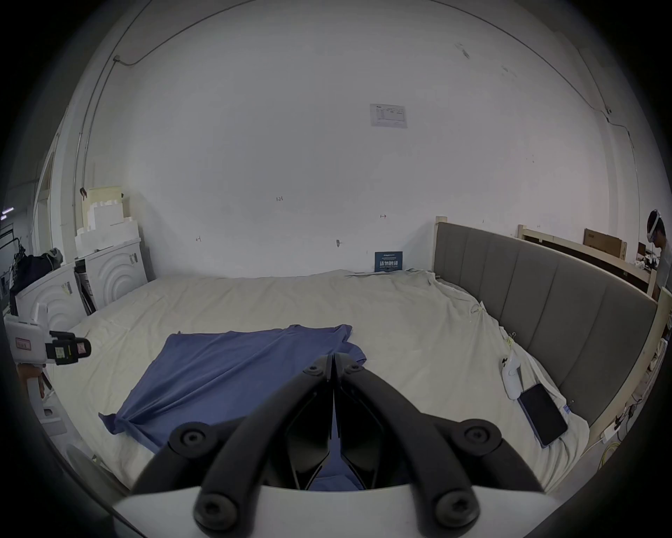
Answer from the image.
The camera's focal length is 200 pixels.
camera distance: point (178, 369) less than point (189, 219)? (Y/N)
Y

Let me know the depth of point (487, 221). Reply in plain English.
It's roughly 1.117 m from the lens.

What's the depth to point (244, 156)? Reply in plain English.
Roughly 1.025 m from the viewpoint.

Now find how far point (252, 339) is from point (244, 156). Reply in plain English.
Best guess: 1.076 m.

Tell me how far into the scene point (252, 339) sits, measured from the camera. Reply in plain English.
The camera is 0.567 m from point (252, 339).

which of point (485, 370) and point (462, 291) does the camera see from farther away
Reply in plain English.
Probably point (462, 291).

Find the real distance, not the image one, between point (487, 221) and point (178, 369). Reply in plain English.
The distance is about 1.786 m.

